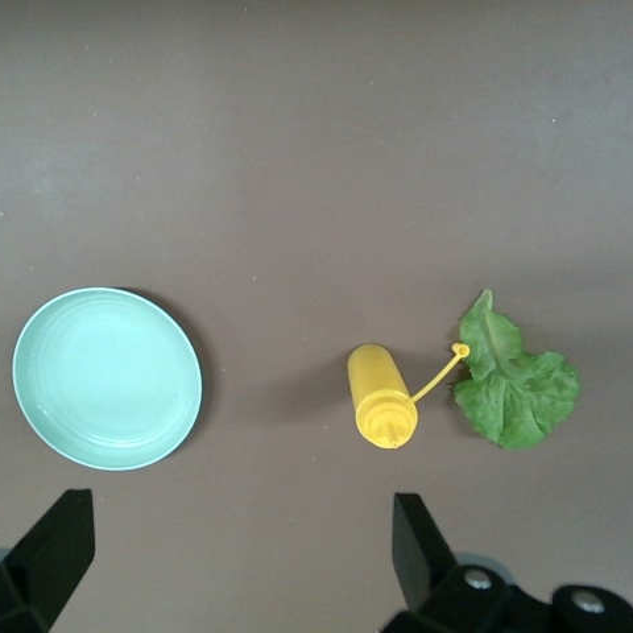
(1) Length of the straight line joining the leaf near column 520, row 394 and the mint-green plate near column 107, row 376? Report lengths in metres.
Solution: 0.43 m
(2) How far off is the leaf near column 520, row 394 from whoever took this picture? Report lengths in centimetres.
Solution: 52 cm
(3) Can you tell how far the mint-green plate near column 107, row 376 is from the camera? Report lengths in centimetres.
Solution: 54 cm
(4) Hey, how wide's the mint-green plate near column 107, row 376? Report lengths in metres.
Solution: 0.20 m
